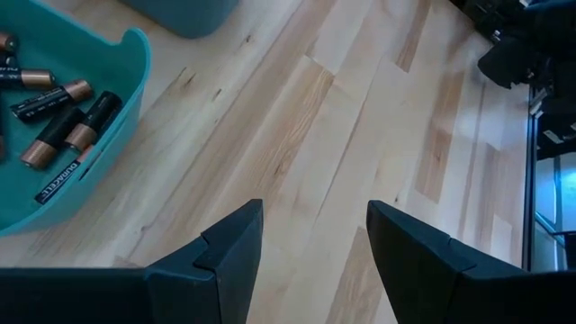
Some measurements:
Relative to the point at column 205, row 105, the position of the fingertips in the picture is lower.
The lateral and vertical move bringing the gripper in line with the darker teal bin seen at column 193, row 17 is 92 mm left and 89 mm up.
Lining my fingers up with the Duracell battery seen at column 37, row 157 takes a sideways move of 179 mm left.
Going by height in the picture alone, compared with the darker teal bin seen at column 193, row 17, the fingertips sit lower.
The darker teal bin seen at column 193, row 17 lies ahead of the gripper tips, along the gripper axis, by 171 mm.
